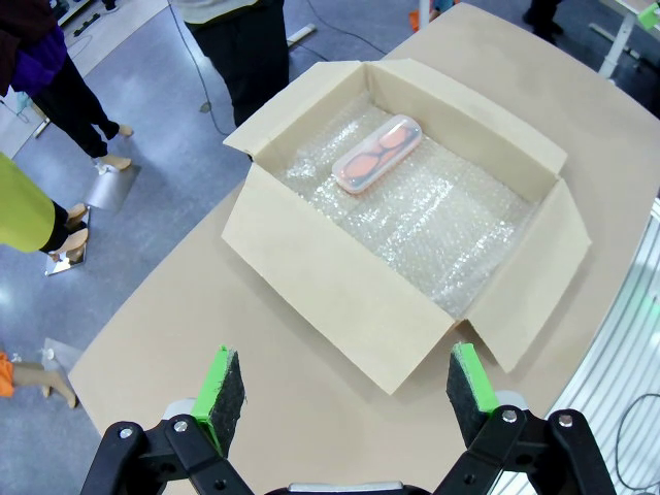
How much distance lies between the surface at x=344, y=18 and the surface at x=437, y=315, point to point?
Answer: 2.31 metres
Between the surface at x=274, y=211 and the surface at x=114, y=17, which is at greater depth?
Answer: the surface at x=114, y=17
Work out how far the surface at x=344, y=18 is from the camera's viewpoint.
Answer: 2.08 metres
What's the spatial distance between the surface at x=67, y=366 and the surface at x=274, y=211?
Answer: 1.66 metres
What's the range from the camera to the surface at x=446, y=306?
Answer: 0.47 metres
